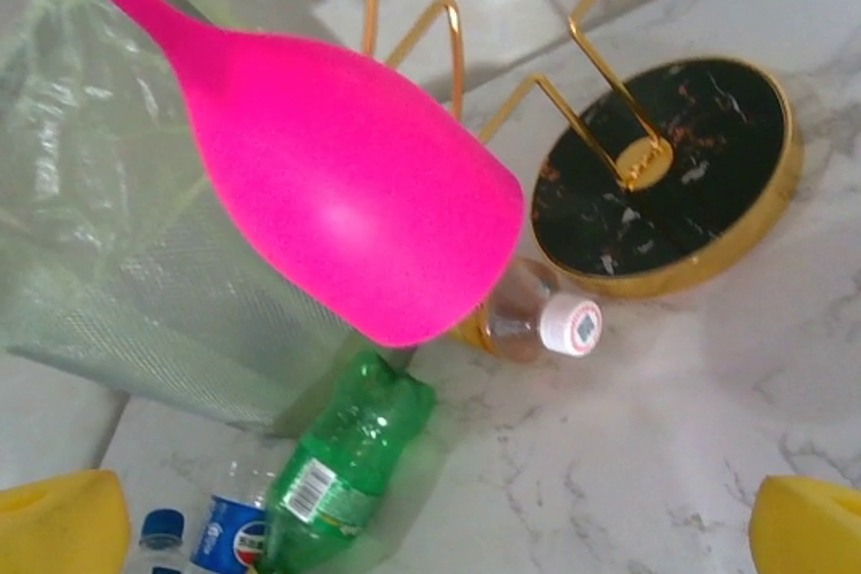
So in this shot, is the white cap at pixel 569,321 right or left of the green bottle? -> right
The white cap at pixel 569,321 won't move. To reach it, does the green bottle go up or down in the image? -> up
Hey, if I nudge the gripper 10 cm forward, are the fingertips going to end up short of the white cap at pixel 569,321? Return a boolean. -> True
